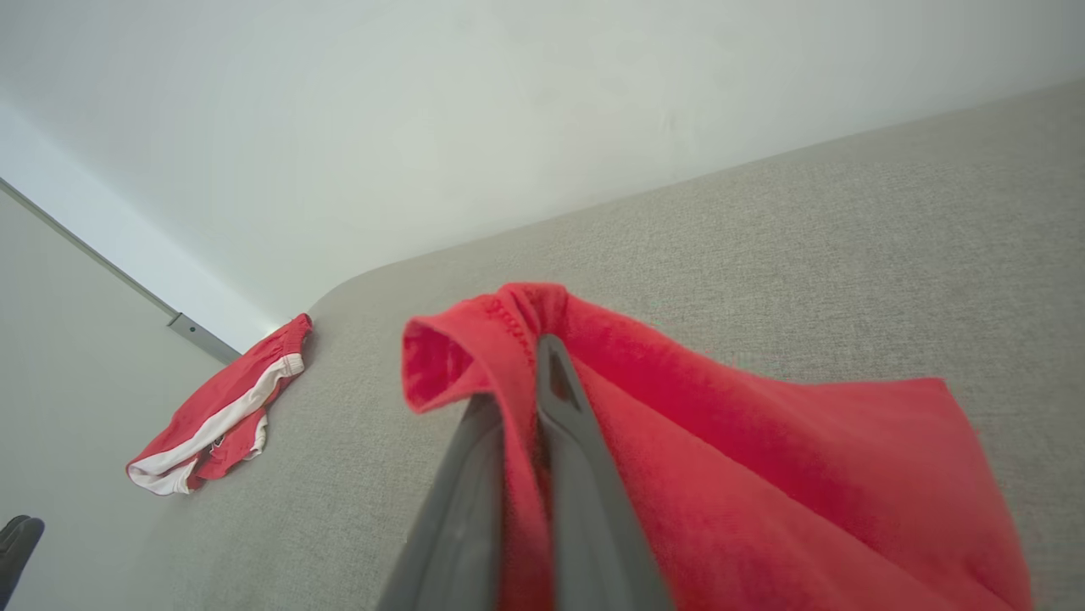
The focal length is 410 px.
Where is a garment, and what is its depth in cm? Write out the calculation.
Pixel: (213, 438)
Opposite edges: (154, 492), (300, 353)
Apparent size = √((300 − 154)² + (492 − 353)²) = 202 px
Real size ≈ 21.0 cm
Distance = focal length × real size / apparent size = 410 × 21.0 / 202 = 42.6 cm
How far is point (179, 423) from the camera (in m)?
0.45
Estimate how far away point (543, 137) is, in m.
0.53
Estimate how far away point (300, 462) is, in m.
0.35
